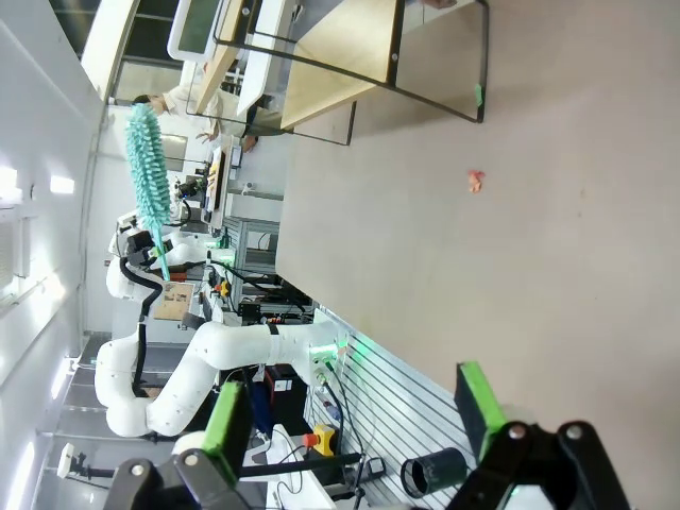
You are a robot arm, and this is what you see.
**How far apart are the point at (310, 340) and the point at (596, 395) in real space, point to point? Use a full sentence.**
Measured point to point, the point at (310, 340) and the point at (596, 395) are 835 millimeters apart.

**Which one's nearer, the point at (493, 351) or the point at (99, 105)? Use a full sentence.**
Out of the point at (493, 351) and the point at (99, 105), closest to the camera is the point at (493, 351).

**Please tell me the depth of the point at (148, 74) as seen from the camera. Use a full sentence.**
In this image, the depth of the point at (148, 74) is roughly 4762 millimeters.

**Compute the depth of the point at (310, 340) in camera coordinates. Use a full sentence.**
In this image, the depth of the point at (310, 340) is roughly 1066 millimeters.

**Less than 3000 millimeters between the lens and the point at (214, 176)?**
yes

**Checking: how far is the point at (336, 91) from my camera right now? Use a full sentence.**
The camera is separated from the point at (336, 91) by 529 millimeters.

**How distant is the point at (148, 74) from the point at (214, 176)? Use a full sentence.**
In the real scene, the point at (214, 176) and the point at (148, 74) are separated by 3879 millimeters, point to point.

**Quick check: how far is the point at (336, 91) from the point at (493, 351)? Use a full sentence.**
Going straight from the point at (336, 91) to the point at (493, 351) covers 424 millimeters.

